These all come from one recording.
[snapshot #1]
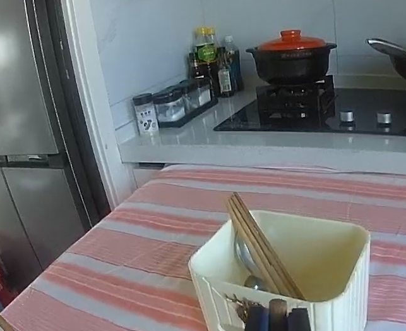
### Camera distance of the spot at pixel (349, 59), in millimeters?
Approx. 1208 millimetres.

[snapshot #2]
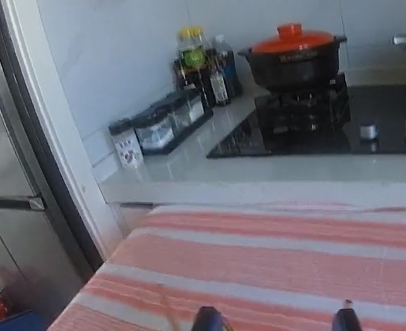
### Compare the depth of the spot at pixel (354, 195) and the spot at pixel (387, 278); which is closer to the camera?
The spot at pixel (387, 278).

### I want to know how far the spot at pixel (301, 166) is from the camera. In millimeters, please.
Approx. 671 millimetres.

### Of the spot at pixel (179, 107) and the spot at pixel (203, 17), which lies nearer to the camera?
The spot at pixel (179, 107).

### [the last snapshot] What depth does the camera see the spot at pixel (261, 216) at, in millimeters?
Approx. 657 millimetres.

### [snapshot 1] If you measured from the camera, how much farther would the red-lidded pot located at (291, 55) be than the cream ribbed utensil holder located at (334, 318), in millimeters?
Approx. 666 millimetres.

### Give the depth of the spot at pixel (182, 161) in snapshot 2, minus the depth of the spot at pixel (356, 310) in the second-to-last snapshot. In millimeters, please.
515 millimetres.

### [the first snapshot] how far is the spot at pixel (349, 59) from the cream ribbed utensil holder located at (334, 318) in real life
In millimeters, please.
Approx. 1101 millimetres.

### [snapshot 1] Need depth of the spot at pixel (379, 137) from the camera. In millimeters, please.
Approx. 770 millimetres.

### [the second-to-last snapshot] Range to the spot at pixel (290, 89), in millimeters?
Approx. 1030 millimetres.

